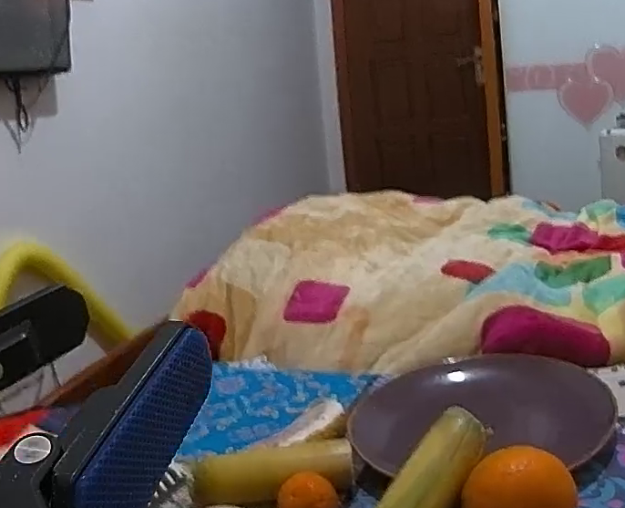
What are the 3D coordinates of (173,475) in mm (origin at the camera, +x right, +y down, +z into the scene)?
(-110, 165, 392)

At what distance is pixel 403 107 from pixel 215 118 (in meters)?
1.111

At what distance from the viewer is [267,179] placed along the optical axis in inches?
98.76

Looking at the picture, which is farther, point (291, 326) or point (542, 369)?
point (291, 326)

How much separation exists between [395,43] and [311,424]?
2.649 metres

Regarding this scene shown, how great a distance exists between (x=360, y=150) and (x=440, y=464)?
2.789m

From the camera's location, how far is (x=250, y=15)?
7.548 ft

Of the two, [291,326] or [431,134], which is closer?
[291,326]

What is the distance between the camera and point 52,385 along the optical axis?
1386 millimetres

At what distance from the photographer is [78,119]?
58.80 inches

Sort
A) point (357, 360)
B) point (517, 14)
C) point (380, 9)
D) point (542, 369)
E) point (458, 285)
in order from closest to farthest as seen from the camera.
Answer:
1. point (542, 369)
2. point (357, 360)
3. point (458, 285)
4. point (517, 14)
5. point (380, 9)

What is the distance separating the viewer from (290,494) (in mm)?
317

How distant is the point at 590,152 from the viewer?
1959mm

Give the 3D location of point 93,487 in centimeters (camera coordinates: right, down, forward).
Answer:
(-3.7, 3.8, 8.1)

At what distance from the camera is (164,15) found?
1791mm

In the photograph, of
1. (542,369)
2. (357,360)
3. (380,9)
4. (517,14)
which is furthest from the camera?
(380,9)

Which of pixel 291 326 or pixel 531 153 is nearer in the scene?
pixel 291 326

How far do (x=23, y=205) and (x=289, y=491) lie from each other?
127.8 centimetres

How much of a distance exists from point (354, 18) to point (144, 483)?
2.995 m

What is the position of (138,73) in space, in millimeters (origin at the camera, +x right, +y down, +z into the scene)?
(-584, -554, 1709)

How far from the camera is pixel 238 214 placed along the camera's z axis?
2294 millimetres

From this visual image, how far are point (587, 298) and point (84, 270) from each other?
133.1cm

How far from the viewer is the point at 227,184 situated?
2220mm
